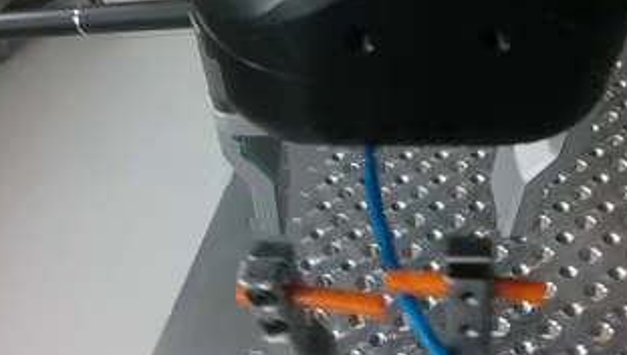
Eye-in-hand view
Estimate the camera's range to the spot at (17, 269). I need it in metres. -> approx. 1.4m
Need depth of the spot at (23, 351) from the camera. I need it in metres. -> approx. 1.3m
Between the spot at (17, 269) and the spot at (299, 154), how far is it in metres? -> approx. 1.3m
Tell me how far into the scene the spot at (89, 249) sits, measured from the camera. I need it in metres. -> approx. 1.4m
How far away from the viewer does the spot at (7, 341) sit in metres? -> approx. 1.3m
